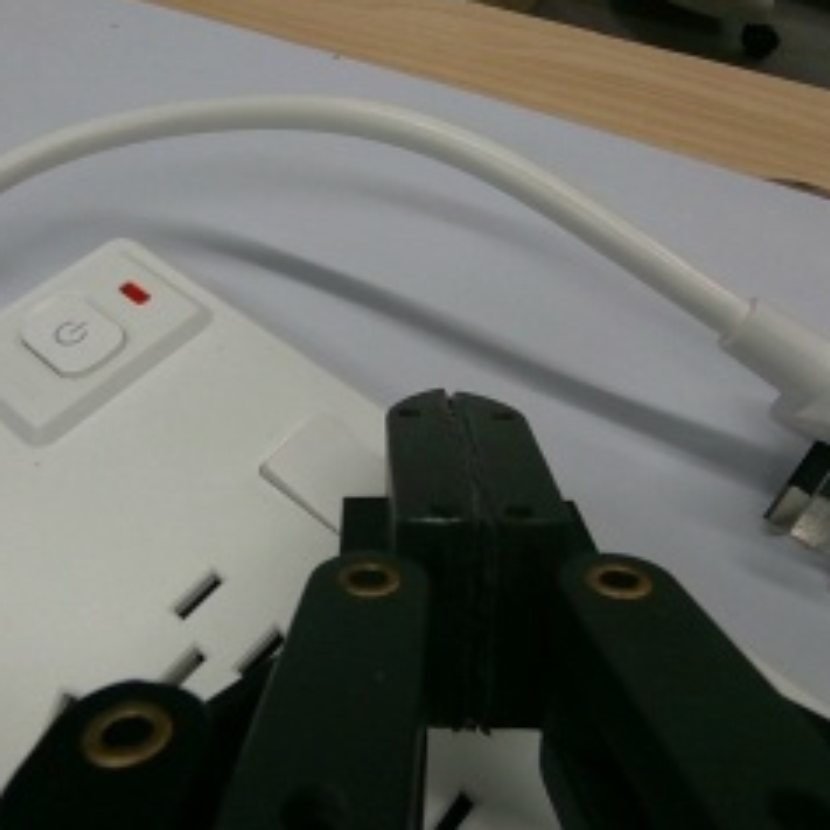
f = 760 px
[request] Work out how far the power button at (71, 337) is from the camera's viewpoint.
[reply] Approximately 13.1 centimetres.
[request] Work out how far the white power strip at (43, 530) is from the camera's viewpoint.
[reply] Approximately 11.1 centimetres.
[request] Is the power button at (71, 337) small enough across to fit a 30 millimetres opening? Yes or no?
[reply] yes
